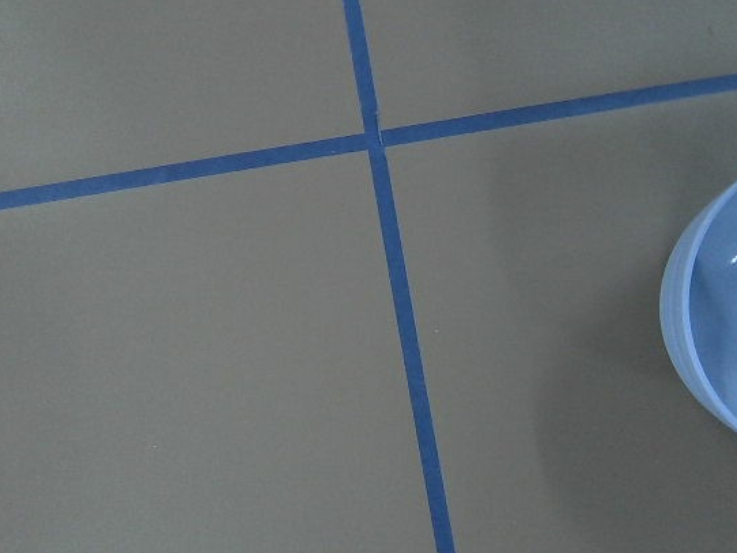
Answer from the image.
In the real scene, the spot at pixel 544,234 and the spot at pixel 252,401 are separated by 19 centimeters, point to point.
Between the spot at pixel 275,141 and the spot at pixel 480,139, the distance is 12 centimeters.
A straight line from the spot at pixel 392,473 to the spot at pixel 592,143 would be 22 centimeters long.
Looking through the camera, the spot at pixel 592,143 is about 37 centimeters away.
